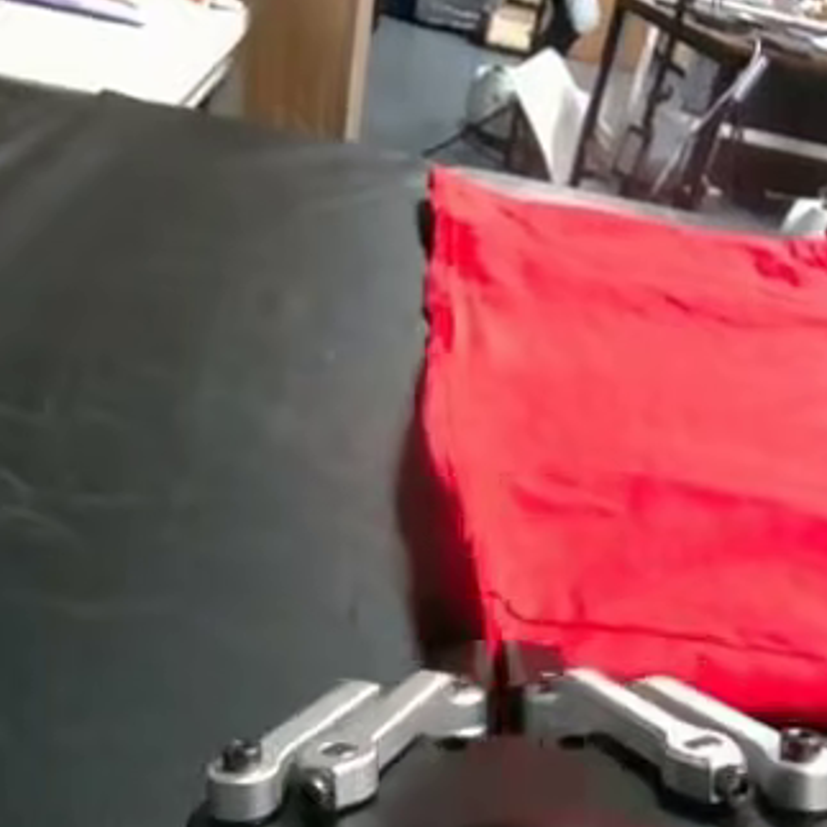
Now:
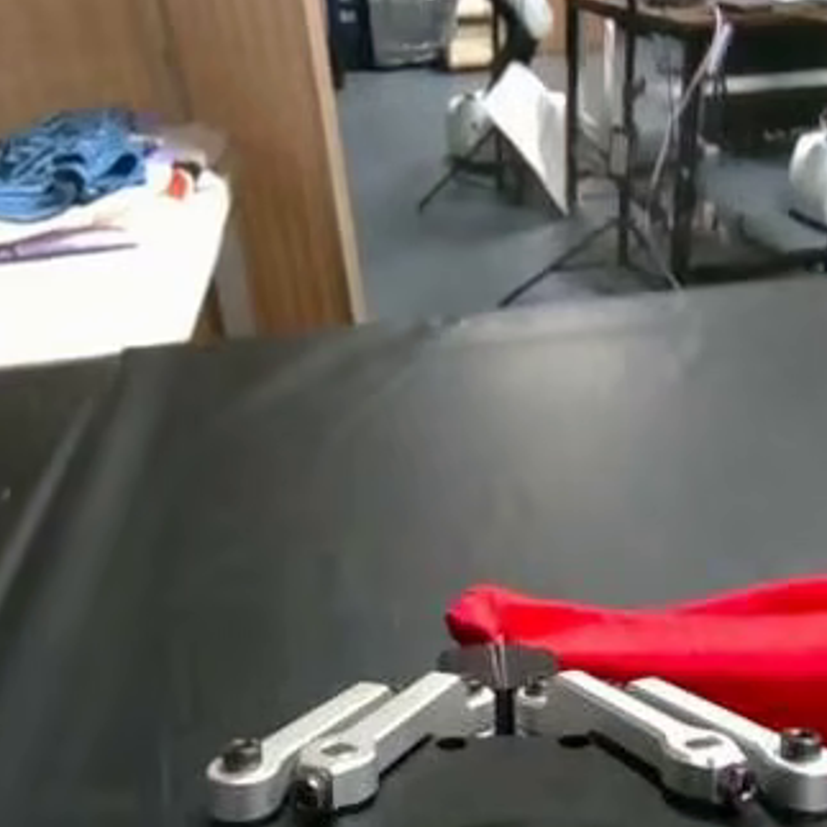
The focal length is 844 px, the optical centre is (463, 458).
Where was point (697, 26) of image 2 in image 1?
[735, 50]
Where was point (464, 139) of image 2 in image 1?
[483, 107]
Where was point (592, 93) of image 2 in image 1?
[615, 105]
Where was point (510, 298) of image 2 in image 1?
hidden
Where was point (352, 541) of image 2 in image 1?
[297, 288]
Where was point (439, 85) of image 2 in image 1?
[470, 54]
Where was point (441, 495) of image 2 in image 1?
[398, 280]
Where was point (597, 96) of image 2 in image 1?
[620, 107]
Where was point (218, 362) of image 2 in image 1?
[199, 127]
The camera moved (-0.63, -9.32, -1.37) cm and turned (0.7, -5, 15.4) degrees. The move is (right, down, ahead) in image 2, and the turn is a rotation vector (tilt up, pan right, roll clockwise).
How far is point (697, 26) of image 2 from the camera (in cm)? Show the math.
In image 1: (735, 50)
Lens distortion: small
Corrected for the turn = (735, 50) rotated by (-0.7, 5, -15.4) degrees = (695, -17)
Disparity in y = -17 - 26 = -43 px
Pixels from centre = -17 - 458 = -475 px
Depth = (focal length * move down - pixels from centre * move ahead) / disparity = (844 * (-9.32) - (-475) * (-1.37)) / (-43) = (-7866.08 - 650.75) / (-43) = -8516.83 / (-43) = 198.1 cm
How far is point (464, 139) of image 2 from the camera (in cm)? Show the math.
In image 1: (483, 107)
Lens distortion: small
Corrected for the turn = (483, 107) rotated by (-0.7, 5, -15.4) degrees = (463, 116)
Disparity in y = 116 - 139 = -23 px
Pixels from centre = 116 - 458 = -342 px
Depth = (focal length * move down - pixels from centre * move ahead) / disparity = (844 * (-9.32) - (-342) * (-1.37)) / (-23) = (-7866.08 - 468.54) / (-23) = -8334.62 / (-23) = 362.4 cm
